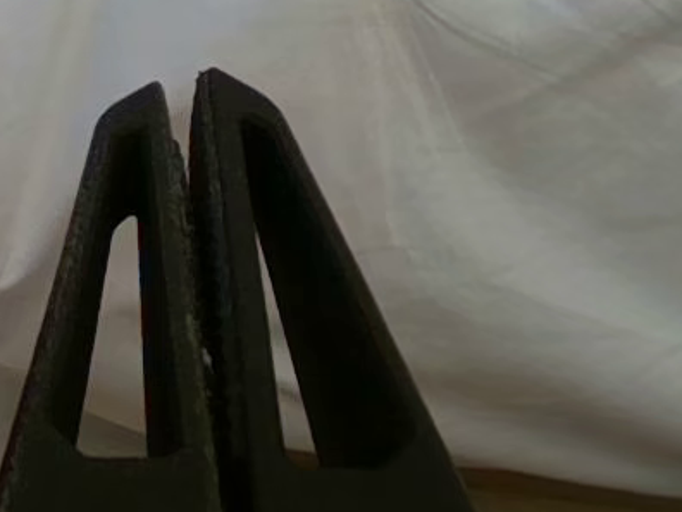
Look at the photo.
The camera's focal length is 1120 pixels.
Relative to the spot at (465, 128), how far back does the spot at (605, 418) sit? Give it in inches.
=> 3 inches
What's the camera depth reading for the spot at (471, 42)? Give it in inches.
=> 15 inches
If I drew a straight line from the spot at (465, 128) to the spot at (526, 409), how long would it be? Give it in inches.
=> 5 inches
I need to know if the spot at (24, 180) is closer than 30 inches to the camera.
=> Yes
